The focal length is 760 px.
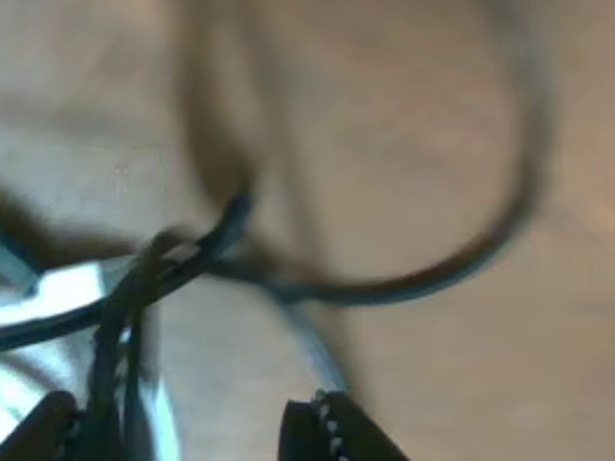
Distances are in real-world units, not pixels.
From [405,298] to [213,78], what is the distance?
86 mm

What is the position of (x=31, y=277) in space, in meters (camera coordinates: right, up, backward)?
(-0.072, -0.012, -0.193)

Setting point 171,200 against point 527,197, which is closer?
point 171,200

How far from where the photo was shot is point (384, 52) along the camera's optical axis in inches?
8.35

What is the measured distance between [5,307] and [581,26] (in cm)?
18.0

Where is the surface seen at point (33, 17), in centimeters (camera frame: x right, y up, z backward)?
(-7.1, 5.5, -18.5)

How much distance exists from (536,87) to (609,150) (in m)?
0.031

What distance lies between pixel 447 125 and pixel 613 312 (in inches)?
3.22

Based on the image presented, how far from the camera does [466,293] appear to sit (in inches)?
9.31

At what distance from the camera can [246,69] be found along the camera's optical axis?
203 mm

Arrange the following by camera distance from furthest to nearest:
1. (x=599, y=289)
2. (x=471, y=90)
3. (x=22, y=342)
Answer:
1. (x=599, y=289)
2. (x=471, y=90)
3. (x=22, y=342)

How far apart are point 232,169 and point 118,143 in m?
0.032

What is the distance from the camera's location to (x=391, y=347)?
23.4 cm

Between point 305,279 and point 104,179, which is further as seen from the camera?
point 305,279

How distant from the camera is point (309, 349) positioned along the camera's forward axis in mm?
228

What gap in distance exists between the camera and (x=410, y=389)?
239 millimetres

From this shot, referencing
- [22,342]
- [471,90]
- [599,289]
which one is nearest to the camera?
[22,342]

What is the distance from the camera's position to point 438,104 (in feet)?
0.721

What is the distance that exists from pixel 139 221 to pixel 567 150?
0.126 meters

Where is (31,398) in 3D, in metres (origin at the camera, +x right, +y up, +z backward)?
(-0.078, -0.047, -0.209)

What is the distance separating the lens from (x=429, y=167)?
224 mm

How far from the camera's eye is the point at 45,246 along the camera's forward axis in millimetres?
200
